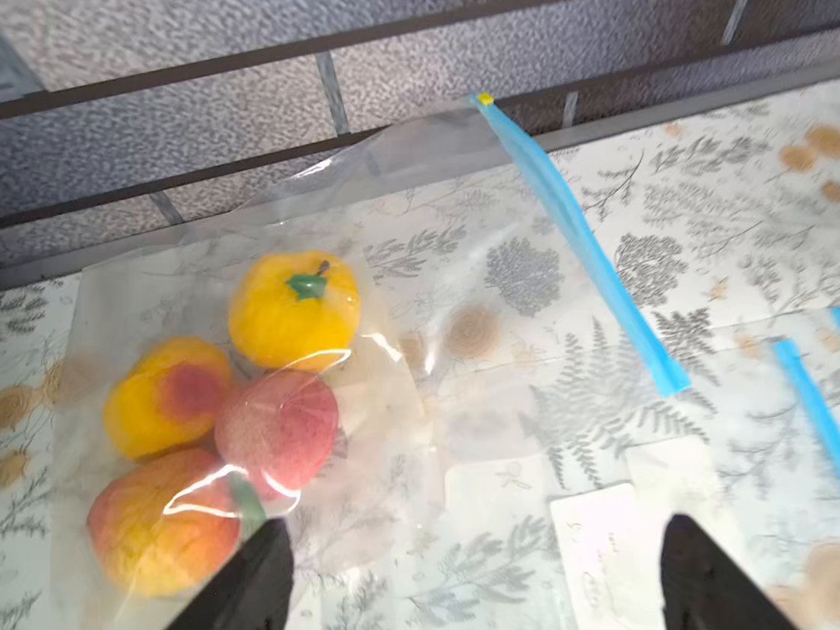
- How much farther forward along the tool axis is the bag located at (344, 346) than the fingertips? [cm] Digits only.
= 18.1
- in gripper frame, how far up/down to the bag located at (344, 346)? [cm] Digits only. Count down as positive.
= +9.4
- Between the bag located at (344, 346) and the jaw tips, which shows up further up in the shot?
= the bag located at (344, 346)
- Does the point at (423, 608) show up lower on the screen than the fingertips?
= yes
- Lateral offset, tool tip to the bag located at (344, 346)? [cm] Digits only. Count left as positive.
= +7.4
